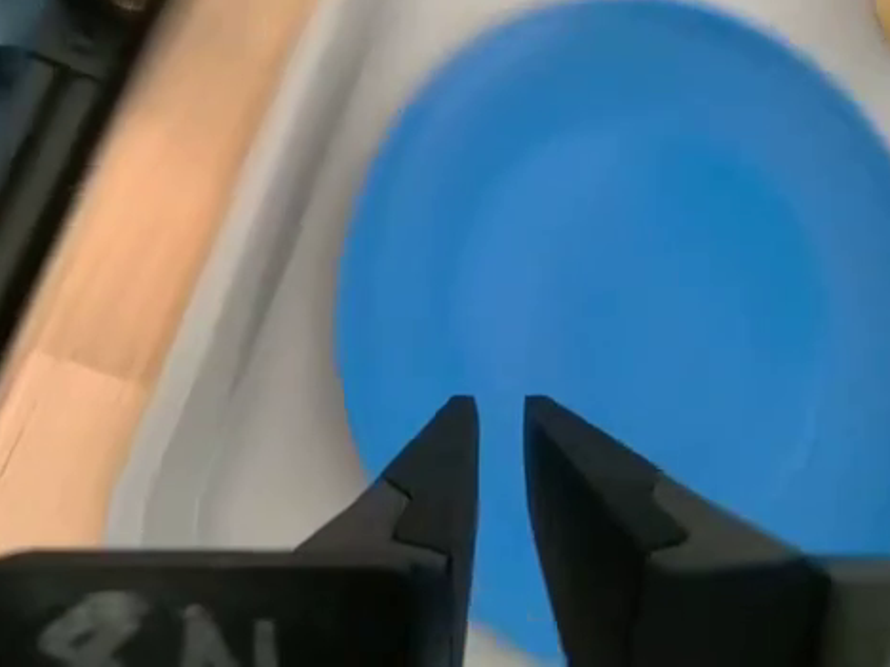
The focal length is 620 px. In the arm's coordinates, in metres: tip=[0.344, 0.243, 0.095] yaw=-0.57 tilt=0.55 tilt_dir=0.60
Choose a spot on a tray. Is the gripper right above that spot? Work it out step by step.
Tray: pixel (242, 474)
Going straight down, the gripper lands at: (390, 423)
Gap right in the image: about -0.050 m
Gap up in the image: about -0.018 m
Image right, in the arm's axes = (cos(yaw), sin(yaw)) = (cos(-0.57), sin(-0.57)) = (0.842, -0.540)
Image up, in the arm's axes = (-sin(yaw), cos(yaw)) = (0.540, 0.842)
Move = gap right * image right + gap up * image up = -0.050 * (0.842, -0.540) + (-0.018) * (0.540, 0.842) = (-0.052, 0.012) m
Goal = tip + move = (0.344, 0.243) + (-0.052, 0.012) = (0.292, 0.255) m
Length of the move = sqrt((-0.052)^2 + 0.012^2) = 0.053 m
Lined up (within 0.02 m)? 0.053 >= 0.02, so no
